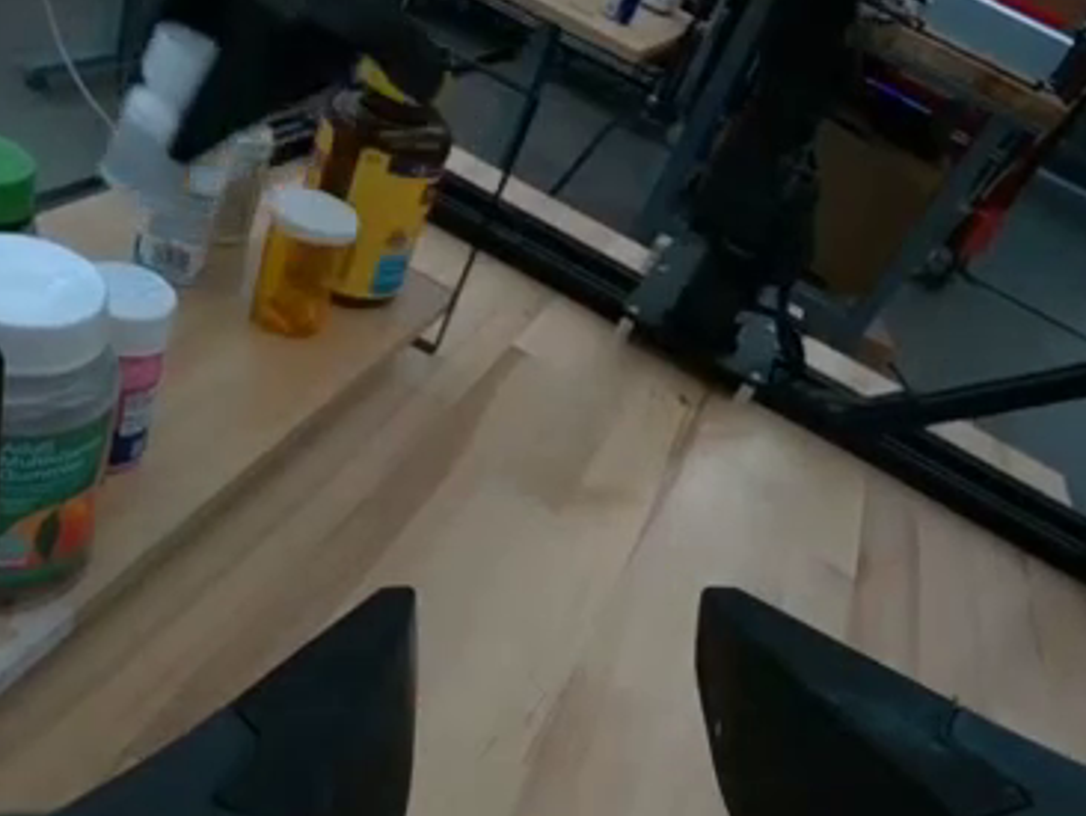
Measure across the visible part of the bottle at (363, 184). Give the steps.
Physical size: about 6.7 cm
Edges: (309, 166), (427, 207)
Size in pixels = sqrt((427 - 309)^2 + (207 - 166)^2) = 125 px
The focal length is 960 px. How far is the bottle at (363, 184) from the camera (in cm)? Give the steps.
Depth = focal length * physical size / size in pixels = 960 * 6.7 / 125 = 51.5 cm
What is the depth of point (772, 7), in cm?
60.8
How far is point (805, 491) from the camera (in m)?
0.696
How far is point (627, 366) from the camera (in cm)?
73.9
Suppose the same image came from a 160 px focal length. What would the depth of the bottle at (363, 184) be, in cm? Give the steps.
Depth = focal length * physical size / size in pixels = 160 * 6.7 / 125 = 8.6 cm
